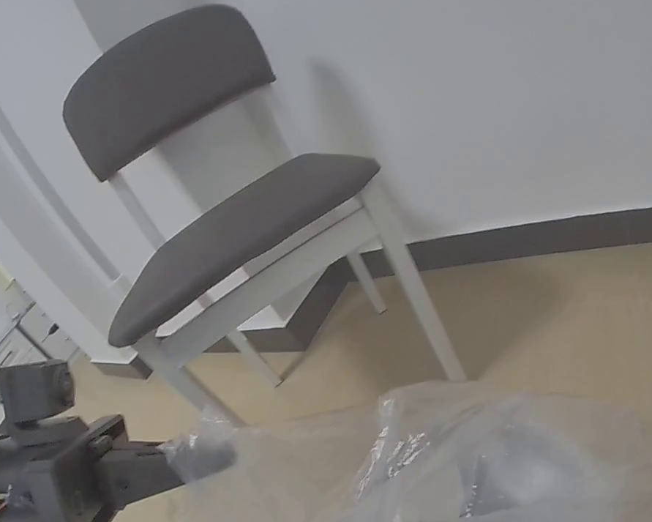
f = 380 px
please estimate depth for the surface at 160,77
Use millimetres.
677 millimetres
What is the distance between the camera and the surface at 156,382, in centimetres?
136.2 centimetres
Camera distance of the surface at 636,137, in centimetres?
57.3 centimetres
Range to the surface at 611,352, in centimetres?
51.0 centimetres
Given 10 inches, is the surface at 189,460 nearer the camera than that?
yes
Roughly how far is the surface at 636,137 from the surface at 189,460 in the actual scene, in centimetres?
84.8 centimetres
